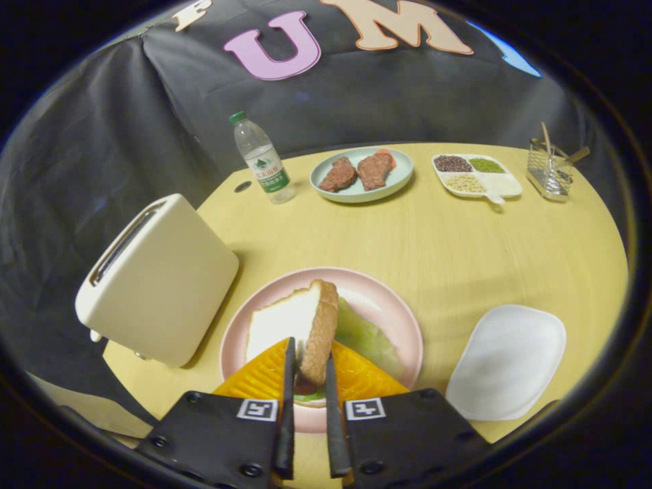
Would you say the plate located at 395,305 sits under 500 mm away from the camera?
yep
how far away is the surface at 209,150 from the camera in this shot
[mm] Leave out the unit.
701
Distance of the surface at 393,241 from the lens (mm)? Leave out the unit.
301
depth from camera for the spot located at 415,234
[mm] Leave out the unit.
297
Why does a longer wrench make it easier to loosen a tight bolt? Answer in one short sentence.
A longer handle gives more leverage, so the same push produces more turning force.
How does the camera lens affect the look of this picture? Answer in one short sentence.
The wide fisheye lens curves the scene and leaves dark, rounded edges around it.
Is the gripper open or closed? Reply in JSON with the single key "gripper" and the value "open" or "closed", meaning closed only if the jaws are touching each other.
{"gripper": "open"}
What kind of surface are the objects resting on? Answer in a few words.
A light wood-coloured table
